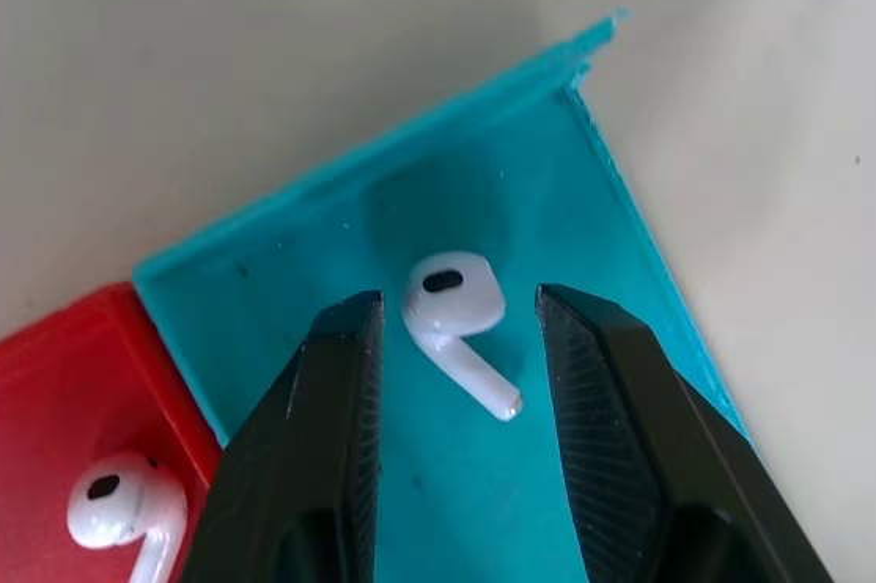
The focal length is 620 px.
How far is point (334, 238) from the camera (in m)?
0.114
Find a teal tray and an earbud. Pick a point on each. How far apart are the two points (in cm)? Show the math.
Teal tray: pixel (502, 173), depth ≈ 11.6 cm
Earbud: pixel (125, 500), depth ≈ 9.7 cm
Offset in the image plane ≈ 8.3 cm
Depth offset = 11.6 − 9.7 = 1.9 cm
Total distance = √(offset in the image plane² + depth offset²) = √(8.3² + 1.9²) = 8.5 cm
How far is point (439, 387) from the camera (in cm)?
11.6
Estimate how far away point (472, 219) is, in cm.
11.6
